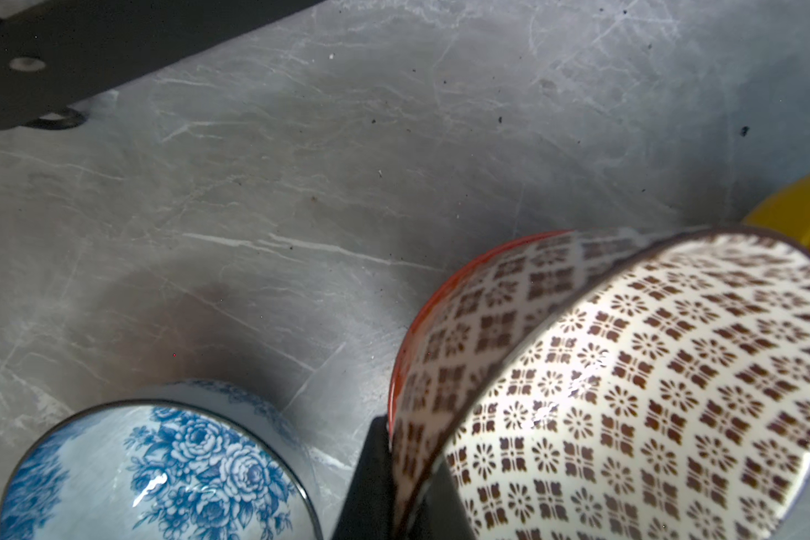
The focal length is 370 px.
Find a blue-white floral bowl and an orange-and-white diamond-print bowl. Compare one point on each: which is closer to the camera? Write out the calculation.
Blue-white floral bowl: at (174, 474), depth ≈ 17.9 cm
Orange-and-white diamond-print bowl: at (638, 440), depth ≈ 12.4 cm
Depths: 12.4 < 17.9
Closer: orange-and-white diamond-print bowl
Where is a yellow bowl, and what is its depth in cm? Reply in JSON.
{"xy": [800, 209], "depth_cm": 12.5}
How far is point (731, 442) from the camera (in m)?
0.105
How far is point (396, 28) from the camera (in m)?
0.163
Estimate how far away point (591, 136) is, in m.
0.168
